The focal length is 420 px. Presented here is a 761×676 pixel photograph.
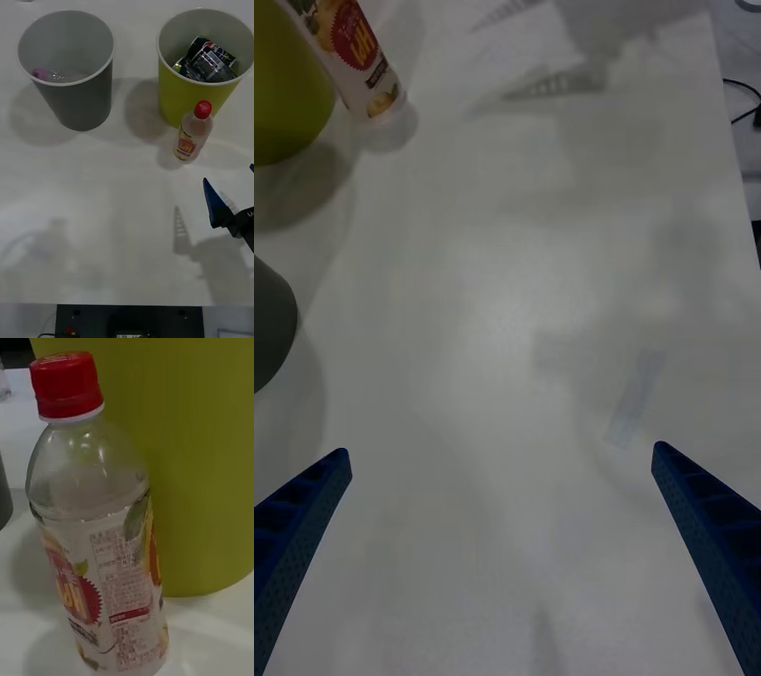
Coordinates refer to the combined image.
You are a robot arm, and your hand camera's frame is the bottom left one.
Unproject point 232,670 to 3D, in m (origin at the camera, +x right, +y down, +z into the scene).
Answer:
(0.074, 0.114, 0.277)

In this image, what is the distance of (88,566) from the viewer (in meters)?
0.221

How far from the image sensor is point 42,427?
2.425 ft

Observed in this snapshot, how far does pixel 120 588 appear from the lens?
0.235 metres

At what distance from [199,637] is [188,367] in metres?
0.191

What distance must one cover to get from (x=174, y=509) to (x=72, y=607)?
0.098 metres

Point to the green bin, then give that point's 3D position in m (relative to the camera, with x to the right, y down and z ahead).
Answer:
[191,409], at (0.037, -0.056, 0.246)

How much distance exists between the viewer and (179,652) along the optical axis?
0.296 m

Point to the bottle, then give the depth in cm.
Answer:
(98, 535), 21.2 cm

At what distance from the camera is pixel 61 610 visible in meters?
0.351

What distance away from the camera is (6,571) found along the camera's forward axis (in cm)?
41.0

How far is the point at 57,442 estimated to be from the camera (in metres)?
0.205

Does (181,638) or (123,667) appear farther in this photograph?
(181,638)

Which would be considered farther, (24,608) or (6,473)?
(6,473)

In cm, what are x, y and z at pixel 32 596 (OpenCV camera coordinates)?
(-8.7, 8.2, 37.2)

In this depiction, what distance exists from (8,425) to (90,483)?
0.621 metres

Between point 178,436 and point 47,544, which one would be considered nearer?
point 47,544

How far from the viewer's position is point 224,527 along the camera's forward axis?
30.5 cm

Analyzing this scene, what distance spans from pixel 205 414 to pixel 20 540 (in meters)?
0.276
